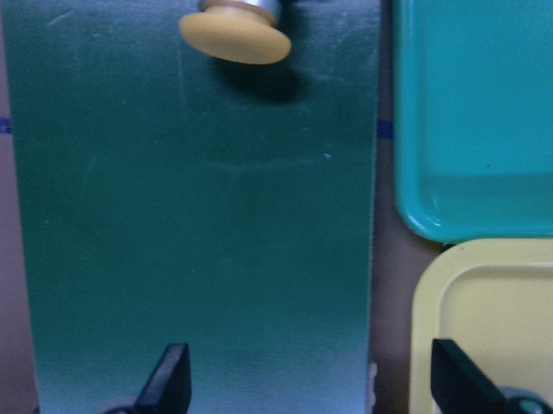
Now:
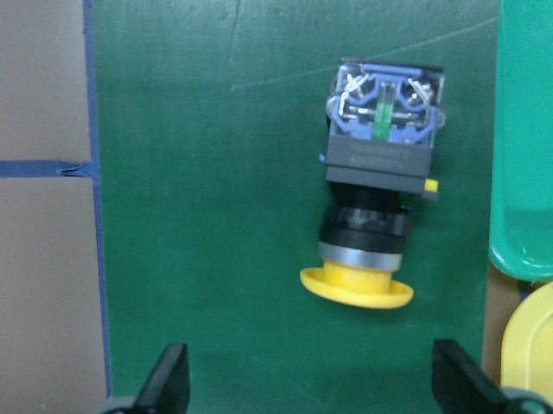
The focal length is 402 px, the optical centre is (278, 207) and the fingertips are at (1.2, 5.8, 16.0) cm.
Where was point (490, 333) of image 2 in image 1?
[401, 290]
